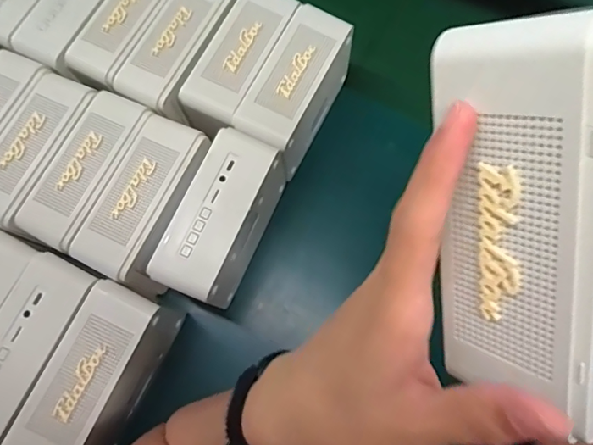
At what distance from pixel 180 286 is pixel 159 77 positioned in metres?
0.185

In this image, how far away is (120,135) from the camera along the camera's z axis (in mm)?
414

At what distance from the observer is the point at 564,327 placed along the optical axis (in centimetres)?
15.2

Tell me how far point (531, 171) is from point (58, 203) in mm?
368

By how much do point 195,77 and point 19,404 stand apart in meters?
0.287

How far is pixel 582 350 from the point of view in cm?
15.1

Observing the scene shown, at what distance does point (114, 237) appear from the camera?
391 millimetres

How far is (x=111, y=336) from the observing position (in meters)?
0.373

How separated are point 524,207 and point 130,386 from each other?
0.350 m

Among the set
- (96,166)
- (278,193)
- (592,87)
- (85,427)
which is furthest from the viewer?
(278,193)

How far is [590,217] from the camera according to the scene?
13.6 cm

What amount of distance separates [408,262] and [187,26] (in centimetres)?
35.6

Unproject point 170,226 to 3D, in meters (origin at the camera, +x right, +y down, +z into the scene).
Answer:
(-0.100, 0.003, 0.394)

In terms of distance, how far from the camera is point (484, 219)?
16.0cm

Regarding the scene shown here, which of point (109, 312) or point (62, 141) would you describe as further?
point (62, 141)

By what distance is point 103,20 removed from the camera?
17.37 inches

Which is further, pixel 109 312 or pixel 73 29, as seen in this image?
pixel 73 29

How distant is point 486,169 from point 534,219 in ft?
0.068

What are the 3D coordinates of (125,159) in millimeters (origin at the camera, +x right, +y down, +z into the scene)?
(-143, -53, 409)

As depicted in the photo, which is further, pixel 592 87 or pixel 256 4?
pixel 256 4

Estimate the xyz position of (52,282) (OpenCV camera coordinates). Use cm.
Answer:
(-18.9, 4.6, 38.7)

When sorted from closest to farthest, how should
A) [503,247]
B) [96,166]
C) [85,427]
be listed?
[503,247], [85,427], [96,166]

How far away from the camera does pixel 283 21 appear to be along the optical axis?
43.3 centimetres
